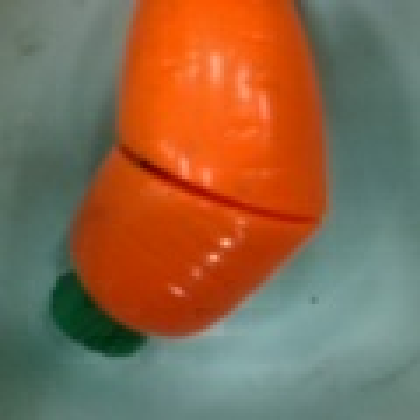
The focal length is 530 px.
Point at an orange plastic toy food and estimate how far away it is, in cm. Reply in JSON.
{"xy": [215, 176], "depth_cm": 7.4}
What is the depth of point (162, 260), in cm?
7.9
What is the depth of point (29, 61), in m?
0.096
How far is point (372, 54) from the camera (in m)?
0.099
